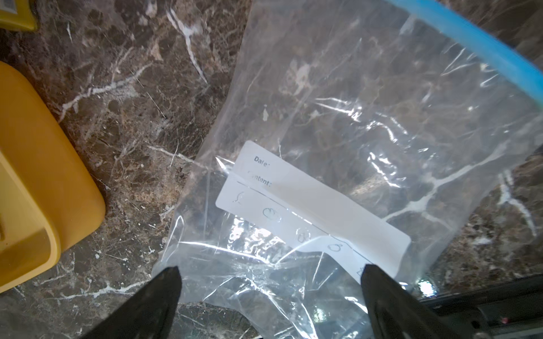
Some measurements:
Of the blue zip strip and the yellow tray seen at x=51, y=200, the fingertips are closer to the blue zip strip.
The lateral and vertical move bringing the gripper in line with the white label seen at x=268, y=192 is 2 mm to the left and 7 mm up.
